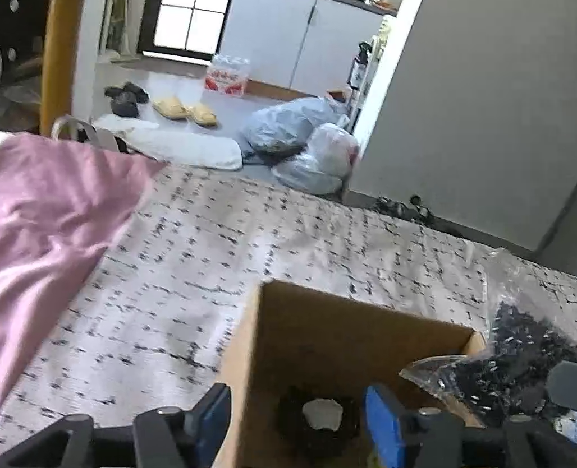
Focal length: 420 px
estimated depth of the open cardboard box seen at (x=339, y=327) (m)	0.260
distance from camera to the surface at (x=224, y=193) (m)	0.519
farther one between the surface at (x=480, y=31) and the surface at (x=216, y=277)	surface at (x=480, y=31)
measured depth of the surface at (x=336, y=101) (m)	1.689
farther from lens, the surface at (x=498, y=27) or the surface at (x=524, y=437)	surface at (x=498, y=27)
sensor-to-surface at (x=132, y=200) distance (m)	0.468
